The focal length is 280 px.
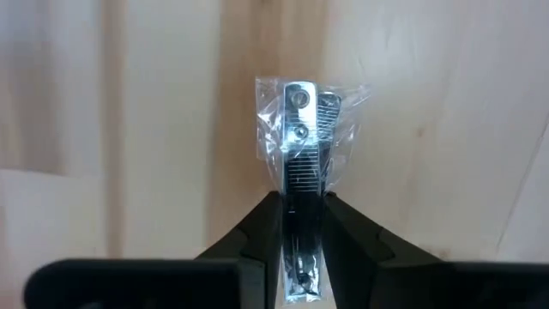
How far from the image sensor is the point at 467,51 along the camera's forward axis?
0.102 meters

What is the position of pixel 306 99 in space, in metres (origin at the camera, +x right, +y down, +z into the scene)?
(0.011, -0.020, 0.099)

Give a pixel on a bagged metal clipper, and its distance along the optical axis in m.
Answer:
(301, 146), 0.102 m

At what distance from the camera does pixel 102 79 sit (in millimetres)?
105

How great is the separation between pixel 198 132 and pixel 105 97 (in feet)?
0.124

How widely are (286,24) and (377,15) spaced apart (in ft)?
0.106

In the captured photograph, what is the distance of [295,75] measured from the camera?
0.342 ft

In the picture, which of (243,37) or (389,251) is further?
(243,37)

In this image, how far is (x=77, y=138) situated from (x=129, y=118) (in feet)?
0.077

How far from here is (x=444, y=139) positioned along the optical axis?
11.1 centimetres

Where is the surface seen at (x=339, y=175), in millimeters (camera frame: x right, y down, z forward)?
(27, 8, 115)

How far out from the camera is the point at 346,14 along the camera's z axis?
9.9 centimetres

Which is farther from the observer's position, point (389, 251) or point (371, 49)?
point (371, 49)

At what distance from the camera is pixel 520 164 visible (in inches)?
4.47

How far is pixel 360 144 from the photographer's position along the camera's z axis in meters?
0.111

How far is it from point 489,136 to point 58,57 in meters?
0.169

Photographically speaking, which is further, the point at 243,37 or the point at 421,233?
the point at 421,233

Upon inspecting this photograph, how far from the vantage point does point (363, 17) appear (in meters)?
0.099
